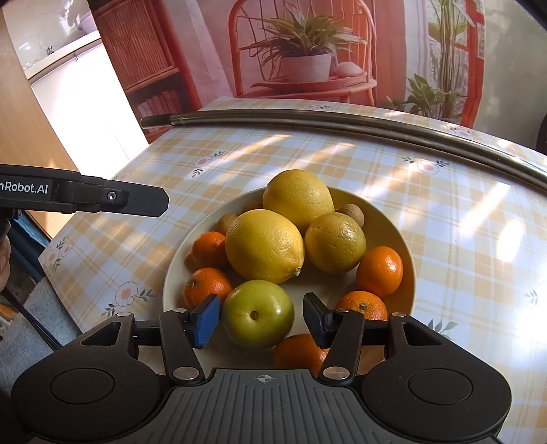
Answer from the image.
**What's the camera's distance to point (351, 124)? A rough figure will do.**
33 centimetres

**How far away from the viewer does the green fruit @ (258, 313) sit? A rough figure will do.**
13 centimetres

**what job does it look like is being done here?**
probably picking fruit from a bowl

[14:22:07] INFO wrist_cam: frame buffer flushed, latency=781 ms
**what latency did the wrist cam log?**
781 ms

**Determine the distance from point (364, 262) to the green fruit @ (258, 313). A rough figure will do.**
9 centimetres

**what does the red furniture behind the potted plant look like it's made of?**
it looks like red-painted wood or cane.

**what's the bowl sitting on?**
a table with a checked, flowery cloth

